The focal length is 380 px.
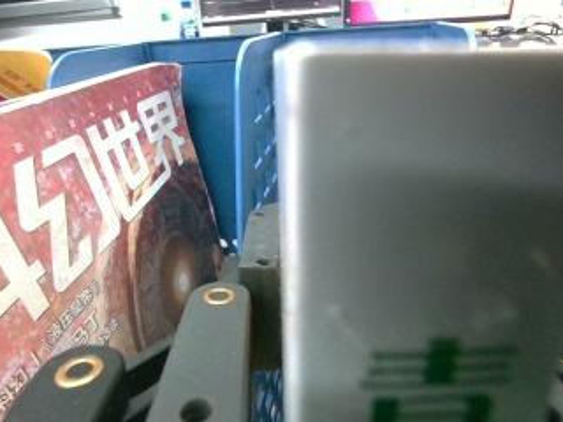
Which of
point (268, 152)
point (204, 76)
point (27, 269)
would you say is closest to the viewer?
point (27, 269)

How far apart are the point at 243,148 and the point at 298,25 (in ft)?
5.629

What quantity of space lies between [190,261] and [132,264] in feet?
0.189

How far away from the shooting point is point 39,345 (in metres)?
0.106

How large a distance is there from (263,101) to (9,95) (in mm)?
140

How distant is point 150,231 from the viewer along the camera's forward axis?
173mm

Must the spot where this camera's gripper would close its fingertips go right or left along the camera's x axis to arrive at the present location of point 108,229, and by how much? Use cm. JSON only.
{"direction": "left", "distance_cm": 7.5}

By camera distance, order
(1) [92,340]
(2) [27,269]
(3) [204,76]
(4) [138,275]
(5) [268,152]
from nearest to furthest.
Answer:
(2) [27,269] < (1) [92,340] < (4) [138,275] < (5) [268,152] < (3) [204,76]

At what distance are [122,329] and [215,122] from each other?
0.139m

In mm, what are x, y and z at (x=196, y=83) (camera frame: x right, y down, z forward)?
(-51, -77, 231)

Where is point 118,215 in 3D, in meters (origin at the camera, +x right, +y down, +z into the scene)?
(-0.064, 0.002, 0.151)

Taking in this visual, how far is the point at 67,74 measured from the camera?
6.60 inches

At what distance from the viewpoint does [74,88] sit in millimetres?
136

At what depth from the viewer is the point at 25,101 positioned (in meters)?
0.115

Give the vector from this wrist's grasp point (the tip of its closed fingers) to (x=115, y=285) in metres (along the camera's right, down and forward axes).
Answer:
(-0.072, 0.022, 0.031)

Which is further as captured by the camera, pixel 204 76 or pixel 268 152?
pixel 204 76

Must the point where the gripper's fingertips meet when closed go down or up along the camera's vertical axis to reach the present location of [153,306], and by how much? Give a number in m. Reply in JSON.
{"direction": "down", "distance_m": 0.036}

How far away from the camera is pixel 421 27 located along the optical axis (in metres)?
0.201

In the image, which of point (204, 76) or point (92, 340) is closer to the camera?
point (92, 340)

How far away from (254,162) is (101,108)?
63mm

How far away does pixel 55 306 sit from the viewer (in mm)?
114

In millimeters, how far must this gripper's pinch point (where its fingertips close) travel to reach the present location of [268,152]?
84

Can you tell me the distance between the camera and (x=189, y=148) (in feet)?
0.748

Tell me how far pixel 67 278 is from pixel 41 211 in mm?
23

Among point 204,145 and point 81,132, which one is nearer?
point 81,132

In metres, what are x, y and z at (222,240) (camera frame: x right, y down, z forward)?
(-0.043, 0.021, 0.279)

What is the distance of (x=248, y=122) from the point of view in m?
0.154
